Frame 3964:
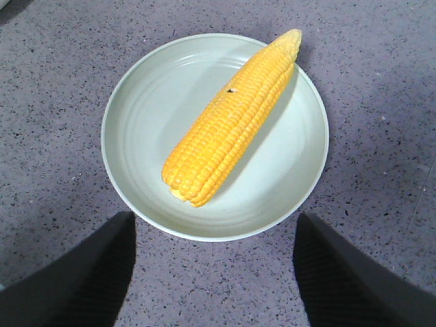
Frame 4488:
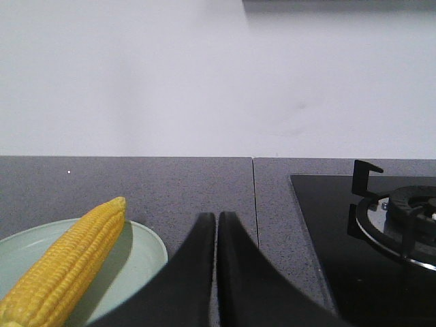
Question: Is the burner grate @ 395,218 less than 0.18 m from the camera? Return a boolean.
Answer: False

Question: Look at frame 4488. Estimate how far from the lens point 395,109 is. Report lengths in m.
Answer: 0.600 m or so.

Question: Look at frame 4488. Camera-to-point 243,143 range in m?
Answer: About 0.651 m.

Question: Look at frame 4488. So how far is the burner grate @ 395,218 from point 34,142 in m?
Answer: Best guess: 0.654 m.

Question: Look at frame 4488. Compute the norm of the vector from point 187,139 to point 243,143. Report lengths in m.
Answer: 0.109 m

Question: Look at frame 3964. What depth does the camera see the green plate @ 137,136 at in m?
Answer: Around 0.311 m.

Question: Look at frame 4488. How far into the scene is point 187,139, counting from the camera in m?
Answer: That's 0.659 m.

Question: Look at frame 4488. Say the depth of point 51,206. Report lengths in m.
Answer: Close to 0.490 m.

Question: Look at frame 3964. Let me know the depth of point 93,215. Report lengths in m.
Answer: Depth: 0.288 m.

